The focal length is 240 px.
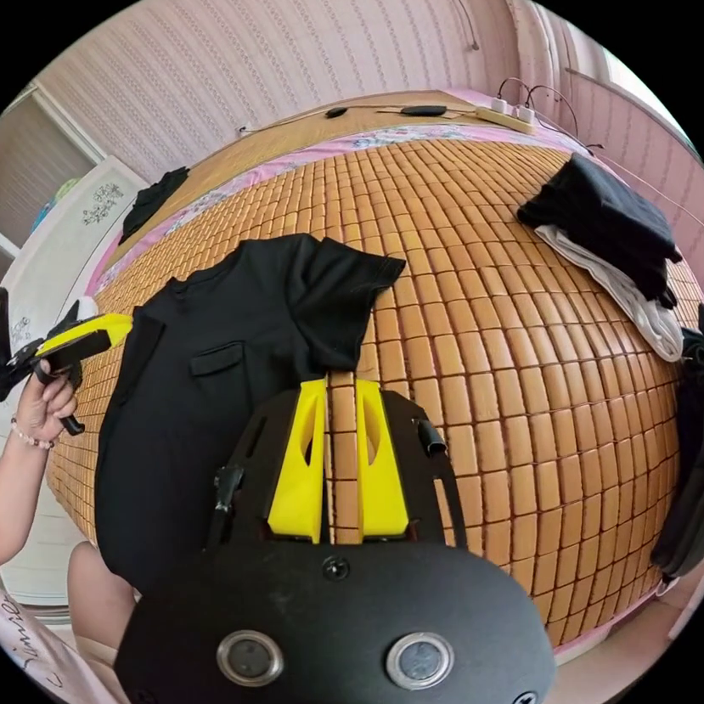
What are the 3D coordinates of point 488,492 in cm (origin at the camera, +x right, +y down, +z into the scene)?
(9.5, 9.1, 12.8)

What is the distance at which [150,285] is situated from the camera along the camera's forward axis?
0.398 m

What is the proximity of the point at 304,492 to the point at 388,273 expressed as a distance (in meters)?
0.210

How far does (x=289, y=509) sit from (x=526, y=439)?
0.166 meters

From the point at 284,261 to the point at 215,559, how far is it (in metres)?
0.285

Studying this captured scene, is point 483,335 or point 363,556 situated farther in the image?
point 483,335

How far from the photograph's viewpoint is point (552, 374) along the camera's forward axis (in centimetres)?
15.0

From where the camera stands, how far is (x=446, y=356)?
0.177m

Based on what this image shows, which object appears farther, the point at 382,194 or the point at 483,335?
the point at 382,194

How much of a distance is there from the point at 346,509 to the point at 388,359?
118 mm

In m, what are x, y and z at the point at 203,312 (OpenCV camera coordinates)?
(-0.197, -0.057, 0.280)

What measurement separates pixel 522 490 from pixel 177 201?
1.188 m

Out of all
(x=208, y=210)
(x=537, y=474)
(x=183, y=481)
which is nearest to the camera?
(x=537, y=474)

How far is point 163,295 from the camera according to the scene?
1.120 feet

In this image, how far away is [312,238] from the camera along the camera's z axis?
0.275 meters

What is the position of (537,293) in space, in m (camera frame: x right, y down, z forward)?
(0.173, -0.060, 0.183)

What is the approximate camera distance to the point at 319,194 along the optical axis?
338 mm

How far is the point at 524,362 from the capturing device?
0.159 meters

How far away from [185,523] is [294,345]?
20.8 centimetres

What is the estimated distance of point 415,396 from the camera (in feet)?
0.555

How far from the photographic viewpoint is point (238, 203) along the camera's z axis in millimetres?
421

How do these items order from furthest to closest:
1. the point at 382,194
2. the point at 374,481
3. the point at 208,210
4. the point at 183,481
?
the point at 208,210, the point at 382,194, the point at 183,481, the point at 374,481

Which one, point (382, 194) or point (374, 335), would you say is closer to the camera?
point (374, 335)
